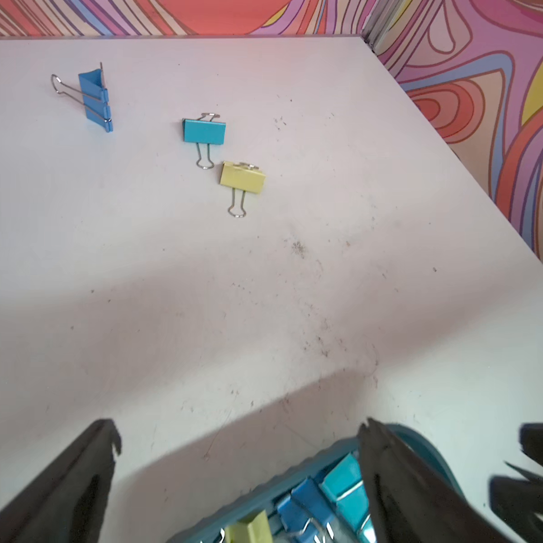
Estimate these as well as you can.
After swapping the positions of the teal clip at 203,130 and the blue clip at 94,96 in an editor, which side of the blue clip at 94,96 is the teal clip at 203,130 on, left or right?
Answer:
left
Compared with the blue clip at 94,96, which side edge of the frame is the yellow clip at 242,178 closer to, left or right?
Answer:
right
